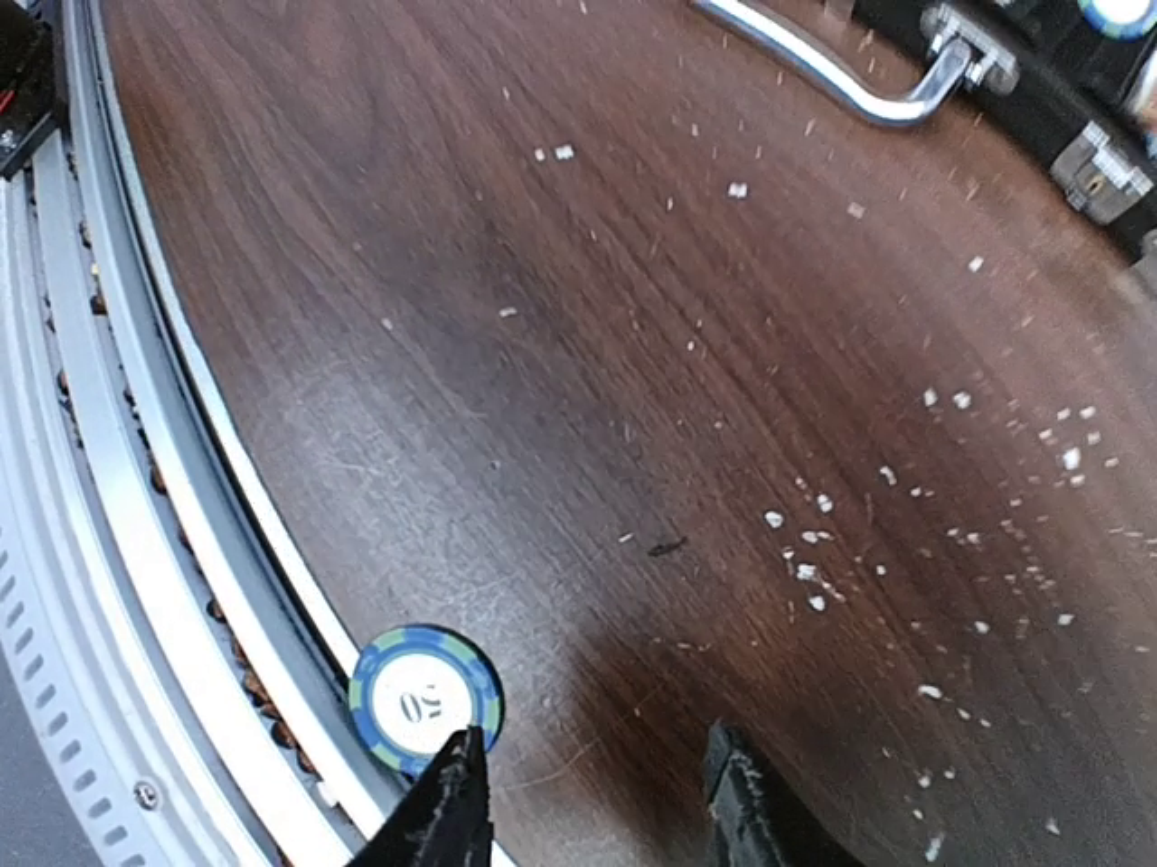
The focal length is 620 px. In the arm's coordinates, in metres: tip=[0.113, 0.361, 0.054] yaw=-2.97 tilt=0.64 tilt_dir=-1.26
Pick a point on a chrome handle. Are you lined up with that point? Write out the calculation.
Chrome handle: pixel (765, 27)
Spot straight below the gripper: (616, 701)
Offset right in the image ≈ 0.053 m
Offset up in the image ≈ 0.191 m
Image right, in the arm's axes = (cos(yaw), sin(yaw)) = (cos(-2.97), sin(-2.97)) = (-0.985, -0.171)
Image up, in the arm's axes = (-sin(yaw), cos(yaw)) = (0.171, -0.985)
Move = offset right * image right + offset up * image up = 0.053 * (-0.985, -0.171) + 0.191 * (0.171, -0.985) = (-0.020, -0.197) m
New position = tip + move = (0.113, 0.361) + (-0.020, -0.197) = (0.093, 0.164) m
Distance to move = sqrt((-0.020)^2 + (-0.197)^2) = 0.198 m
Lined up (within 0.02 m)? 0.198 >= 0.02, so no
